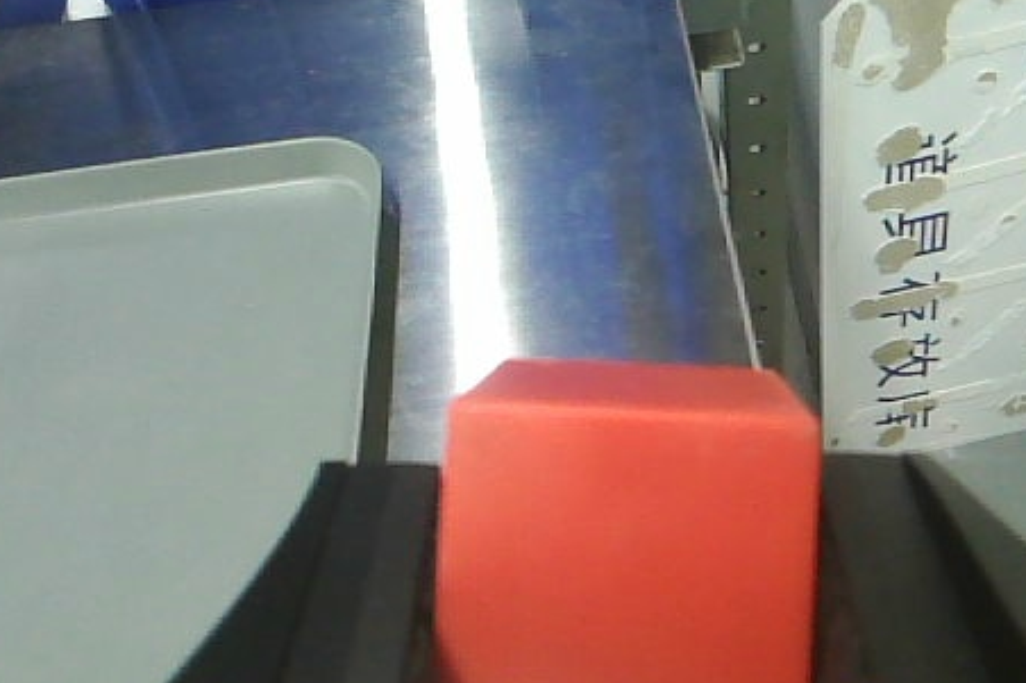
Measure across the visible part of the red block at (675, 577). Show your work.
True size: about 3.2 cm
Edges: (440, 567), (814, 584)
Apparent size = sqrt((814 - 440)^2 + (584 - 567)^2) = 374 px
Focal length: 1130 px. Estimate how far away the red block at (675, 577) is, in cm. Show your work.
Distance = focal length * true size / apparent size = 1130 * 3.2 / 374 = 9.7 cm
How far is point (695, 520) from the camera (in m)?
0.097
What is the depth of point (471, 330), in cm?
41.5
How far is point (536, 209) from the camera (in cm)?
45.5
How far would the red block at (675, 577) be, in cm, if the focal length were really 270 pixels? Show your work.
Distance = focal length * true size / apparent size = 270 * 3.2 / 374 = 2.3 cm
